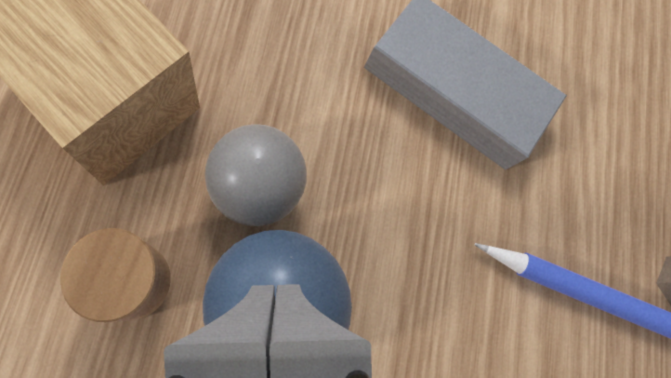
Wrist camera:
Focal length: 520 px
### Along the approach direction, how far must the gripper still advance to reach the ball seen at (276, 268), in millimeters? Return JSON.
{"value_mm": 22}

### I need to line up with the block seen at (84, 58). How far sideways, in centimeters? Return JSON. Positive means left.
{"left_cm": 7.1}

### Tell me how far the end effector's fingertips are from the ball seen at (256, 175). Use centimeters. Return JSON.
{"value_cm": 5.7}

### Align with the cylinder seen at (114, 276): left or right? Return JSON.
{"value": "left"}

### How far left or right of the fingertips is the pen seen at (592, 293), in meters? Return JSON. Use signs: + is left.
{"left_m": -0.138}

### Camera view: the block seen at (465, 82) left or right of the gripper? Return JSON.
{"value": "right"}

